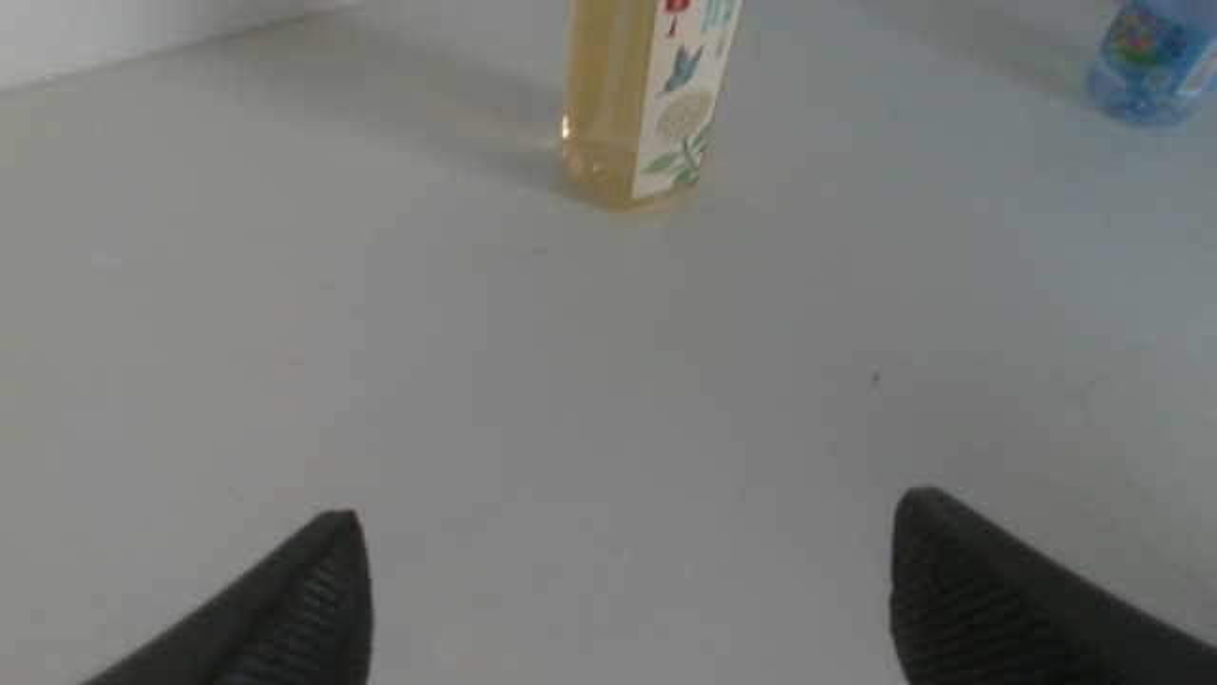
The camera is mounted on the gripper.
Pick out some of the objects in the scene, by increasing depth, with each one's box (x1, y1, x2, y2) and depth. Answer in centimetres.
yellow liquid bottle: [563, 0, 742, 209], 36.2 cm
blue plastic bottle: [1088, 0, 1217, 127], 47.5 cm

